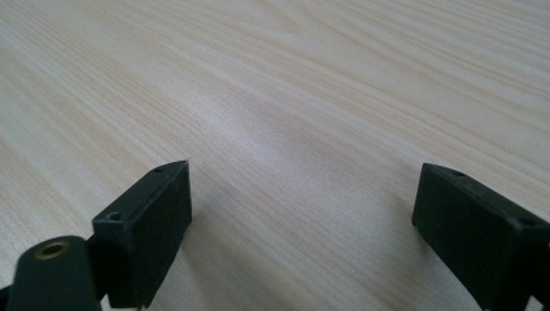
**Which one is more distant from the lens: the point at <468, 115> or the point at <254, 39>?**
The point at <254, 39>.

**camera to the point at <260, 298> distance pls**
Roughly 3.6 inches.

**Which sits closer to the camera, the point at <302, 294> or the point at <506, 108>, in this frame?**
The point at <302, 294>.

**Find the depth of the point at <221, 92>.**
Roughly 5.2 inches.

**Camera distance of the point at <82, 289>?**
Roughly 1.7 inches.

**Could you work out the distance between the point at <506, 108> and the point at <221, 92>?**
Roughly 5.2 inches.

